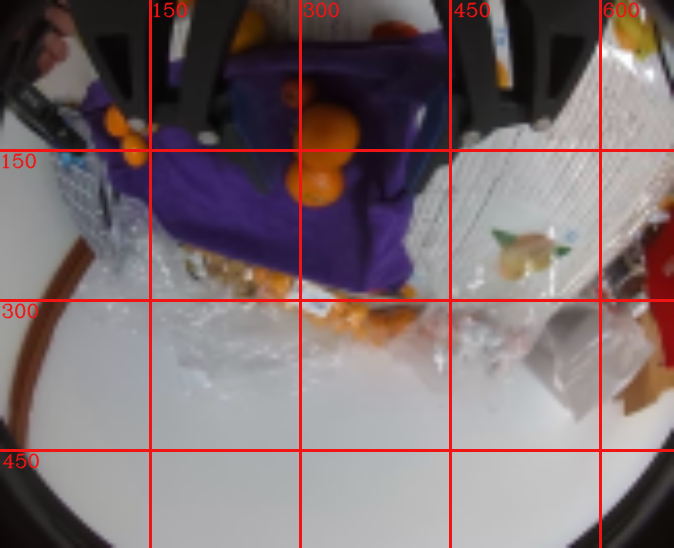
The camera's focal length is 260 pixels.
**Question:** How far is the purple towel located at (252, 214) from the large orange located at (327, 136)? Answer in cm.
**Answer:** 16.0 cm.

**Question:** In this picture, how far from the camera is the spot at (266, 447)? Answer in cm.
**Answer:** 29.6 cm.

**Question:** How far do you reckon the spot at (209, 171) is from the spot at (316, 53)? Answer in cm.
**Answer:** 17.6 cm.

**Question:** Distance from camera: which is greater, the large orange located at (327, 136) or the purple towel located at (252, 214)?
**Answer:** The purple towel.

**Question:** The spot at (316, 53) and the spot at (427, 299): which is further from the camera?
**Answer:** The spot at (427, 299).

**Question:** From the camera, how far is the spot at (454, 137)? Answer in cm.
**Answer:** 7.3 cm.

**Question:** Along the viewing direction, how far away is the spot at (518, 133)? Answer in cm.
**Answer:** 12.2 cm.

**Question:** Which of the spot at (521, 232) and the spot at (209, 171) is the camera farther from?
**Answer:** The spot at (209, 171).

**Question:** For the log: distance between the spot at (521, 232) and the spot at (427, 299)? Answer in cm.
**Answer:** 14.3 cm.

